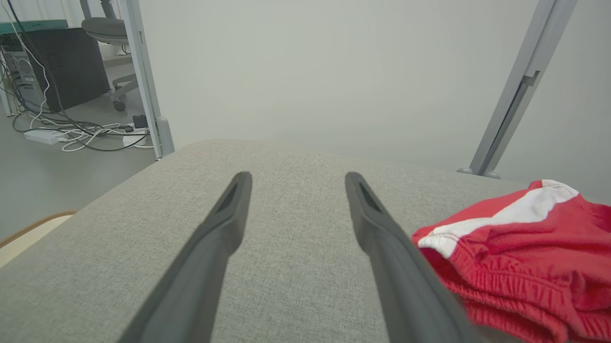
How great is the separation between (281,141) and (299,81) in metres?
0.205

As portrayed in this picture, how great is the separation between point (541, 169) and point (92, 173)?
163.6 cm

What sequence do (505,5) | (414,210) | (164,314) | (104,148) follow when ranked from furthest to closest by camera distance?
1. (104,148)
2. (505,5)
3. (414,210)
4. (164,314)

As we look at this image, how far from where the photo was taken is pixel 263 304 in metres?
0.190

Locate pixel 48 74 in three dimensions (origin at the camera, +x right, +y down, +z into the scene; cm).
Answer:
(-146.8, -55.5, 130.5)

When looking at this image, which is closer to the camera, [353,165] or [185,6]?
[353,165]

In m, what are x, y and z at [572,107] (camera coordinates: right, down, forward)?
(0.630, -0.150, 0.544)

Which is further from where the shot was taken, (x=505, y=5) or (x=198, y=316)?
(x=505, y=5)

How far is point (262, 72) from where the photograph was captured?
700 mm

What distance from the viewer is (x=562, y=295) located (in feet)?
0.476

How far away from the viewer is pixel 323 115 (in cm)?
72.0

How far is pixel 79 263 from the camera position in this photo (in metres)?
0.215

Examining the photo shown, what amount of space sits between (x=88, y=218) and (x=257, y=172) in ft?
0.668

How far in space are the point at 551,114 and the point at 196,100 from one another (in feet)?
3.265

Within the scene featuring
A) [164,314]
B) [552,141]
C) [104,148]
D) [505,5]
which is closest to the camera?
[164,314]

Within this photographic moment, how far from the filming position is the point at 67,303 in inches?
7.22

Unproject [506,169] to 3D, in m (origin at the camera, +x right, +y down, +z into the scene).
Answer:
(0.554, -0.006, 0.663)

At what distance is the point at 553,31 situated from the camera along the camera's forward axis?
1.584ft

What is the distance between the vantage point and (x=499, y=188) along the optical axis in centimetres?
35.5

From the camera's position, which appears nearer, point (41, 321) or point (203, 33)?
point (41, 321)

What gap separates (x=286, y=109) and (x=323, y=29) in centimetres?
24.4

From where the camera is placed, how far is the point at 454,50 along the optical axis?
1.804 feet

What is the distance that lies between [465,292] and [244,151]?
14.05 inches
